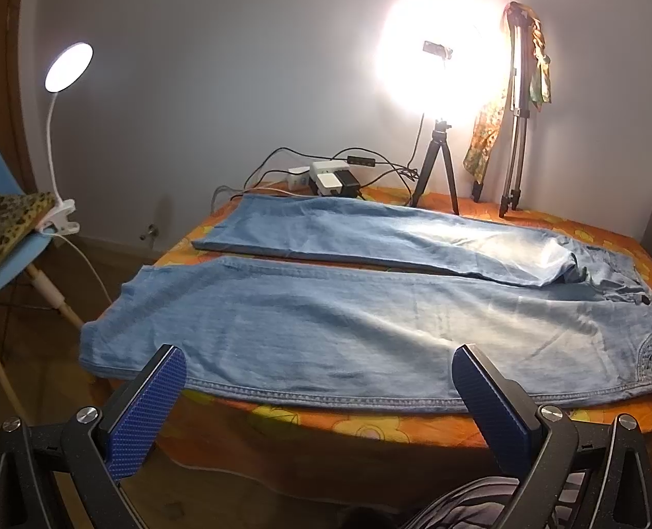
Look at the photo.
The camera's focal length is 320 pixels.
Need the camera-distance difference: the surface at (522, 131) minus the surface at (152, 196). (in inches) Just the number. -14.0
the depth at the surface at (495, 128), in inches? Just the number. 23.2
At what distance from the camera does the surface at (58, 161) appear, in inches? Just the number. 38.0
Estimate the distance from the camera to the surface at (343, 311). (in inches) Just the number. 14.7
